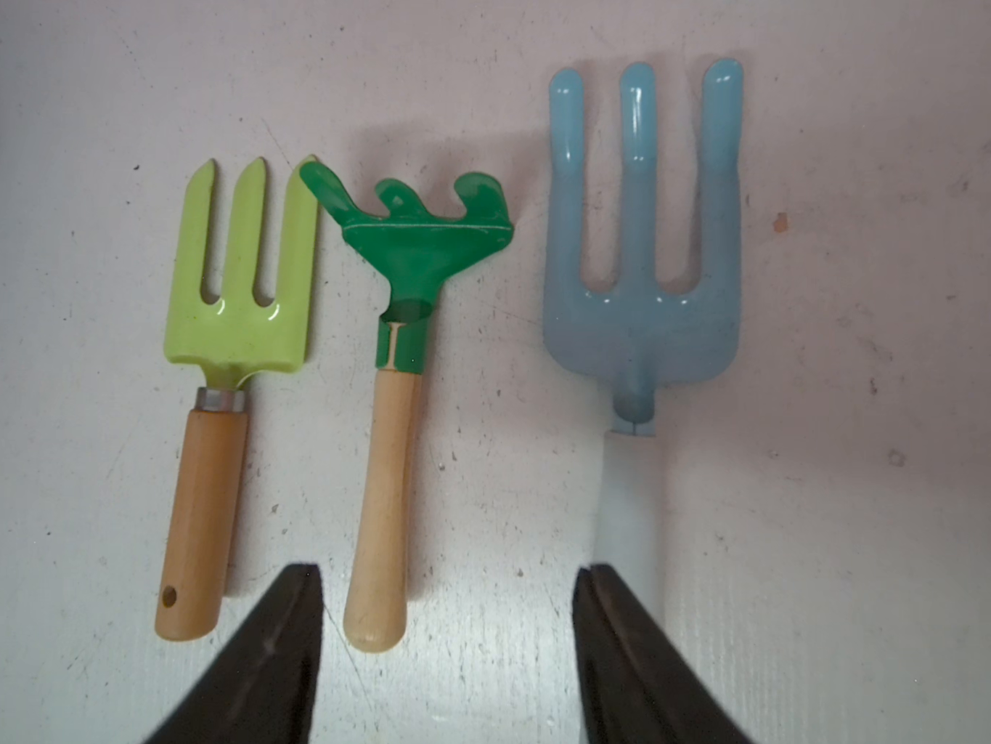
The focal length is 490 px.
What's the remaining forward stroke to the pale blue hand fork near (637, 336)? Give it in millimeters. Roughly 85 millimeters ahead of the tips.
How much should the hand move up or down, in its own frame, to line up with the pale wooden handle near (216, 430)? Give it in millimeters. You'd move 37 millimeters down.
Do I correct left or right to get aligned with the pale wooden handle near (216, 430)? Easy: left.
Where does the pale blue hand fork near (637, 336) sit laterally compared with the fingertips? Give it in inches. About 2.3 inches right.
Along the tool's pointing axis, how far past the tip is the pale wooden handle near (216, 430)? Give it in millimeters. The pale wooden handle near (216, 430): 92 millimeters.
